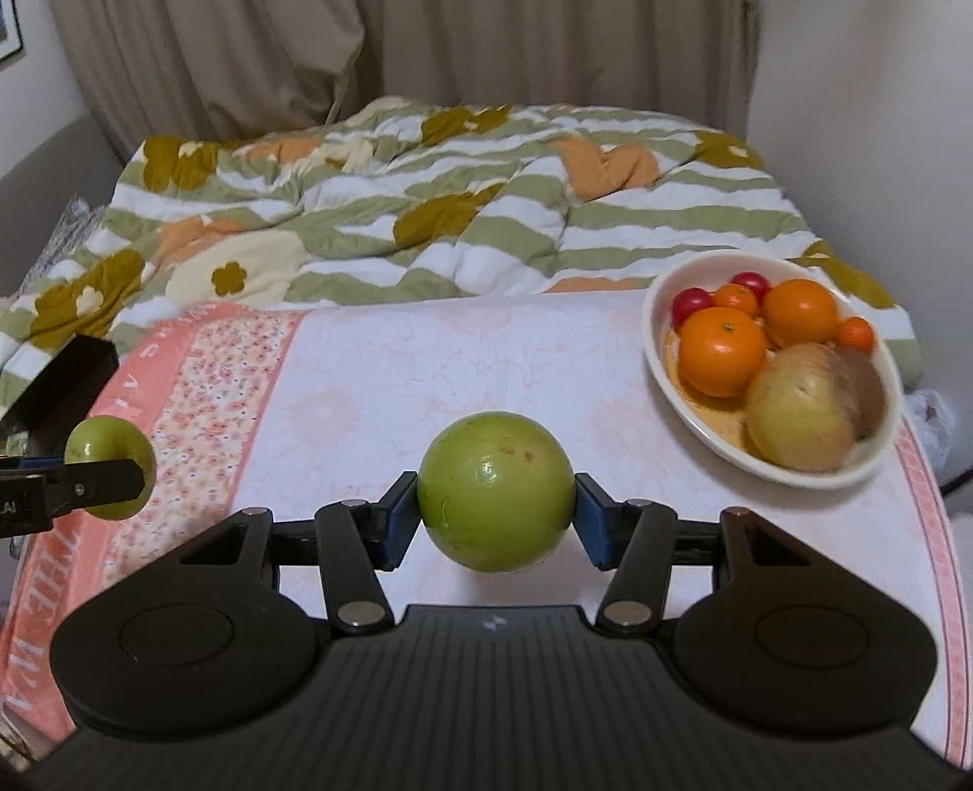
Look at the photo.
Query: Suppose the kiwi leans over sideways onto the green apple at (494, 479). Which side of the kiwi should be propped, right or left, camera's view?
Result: left
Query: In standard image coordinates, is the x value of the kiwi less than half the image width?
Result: no
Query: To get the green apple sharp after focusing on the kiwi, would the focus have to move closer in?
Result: yes
